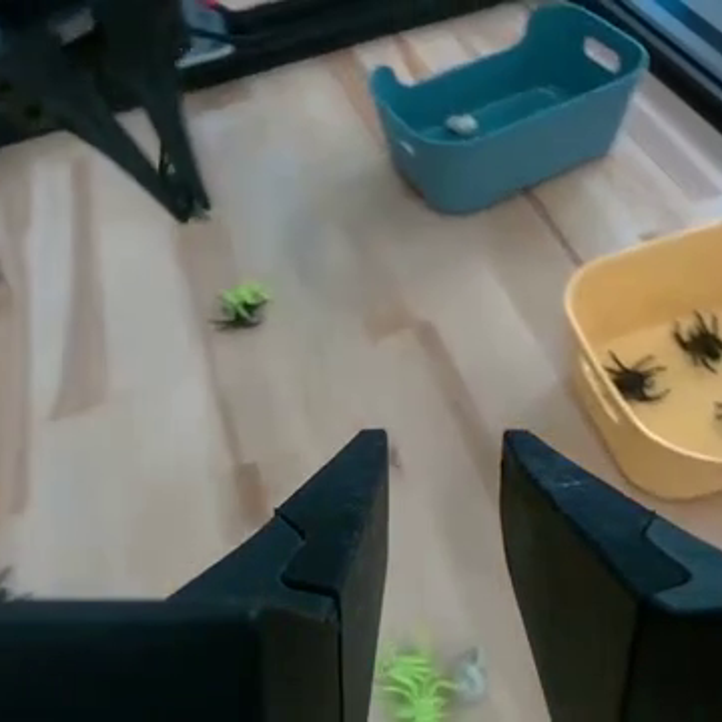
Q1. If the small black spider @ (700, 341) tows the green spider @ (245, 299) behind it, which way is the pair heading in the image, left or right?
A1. Right

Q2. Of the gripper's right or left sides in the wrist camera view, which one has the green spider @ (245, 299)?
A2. Left

